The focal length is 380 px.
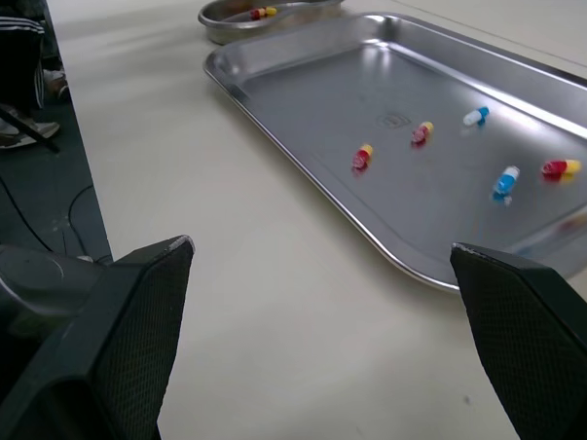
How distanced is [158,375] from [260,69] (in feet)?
1.040

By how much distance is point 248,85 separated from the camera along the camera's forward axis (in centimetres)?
32.9

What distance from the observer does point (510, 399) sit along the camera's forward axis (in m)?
0.075

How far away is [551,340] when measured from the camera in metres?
0.064

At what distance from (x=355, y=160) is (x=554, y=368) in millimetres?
187

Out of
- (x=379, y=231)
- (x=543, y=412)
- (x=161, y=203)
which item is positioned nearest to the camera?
(x=543, y=412)

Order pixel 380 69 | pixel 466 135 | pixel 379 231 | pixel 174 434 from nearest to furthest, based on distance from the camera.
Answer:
1. pixel 174 434
2. pixel 379 231
3. pixel 466 135
4. pixel 380 69

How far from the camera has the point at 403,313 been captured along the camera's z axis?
161mm

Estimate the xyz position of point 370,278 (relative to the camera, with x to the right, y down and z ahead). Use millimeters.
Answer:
(35, 27, 175)

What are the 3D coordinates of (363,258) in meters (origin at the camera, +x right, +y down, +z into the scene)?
(0.034, 0.019, 0.184)

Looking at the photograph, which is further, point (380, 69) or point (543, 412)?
point (380, 69)

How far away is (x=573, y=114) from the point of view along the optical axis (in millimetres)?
256

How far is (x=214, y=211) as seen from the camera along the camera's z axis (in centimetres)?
21.5

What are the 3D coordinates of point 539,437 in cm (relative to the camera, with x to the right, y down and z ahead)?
(4.4, 3.9, 6.7)

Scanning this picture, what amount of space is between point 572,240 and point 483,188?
6.2cm

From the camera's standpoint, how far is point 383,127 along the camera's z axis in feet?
0.890

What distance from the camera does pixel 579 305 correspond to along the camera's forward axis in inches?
2.59

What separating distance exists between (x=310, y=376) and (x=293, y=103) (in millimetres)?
222

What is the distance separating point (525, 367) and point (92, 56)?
1.530ft

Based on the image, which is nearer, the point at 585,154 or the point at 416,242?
the point at 416,242

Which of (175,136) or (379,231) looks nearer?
(379,231)

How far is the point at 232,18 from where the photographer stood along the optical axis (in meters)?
0.452

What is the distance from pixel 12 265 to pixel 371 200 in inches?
13.00
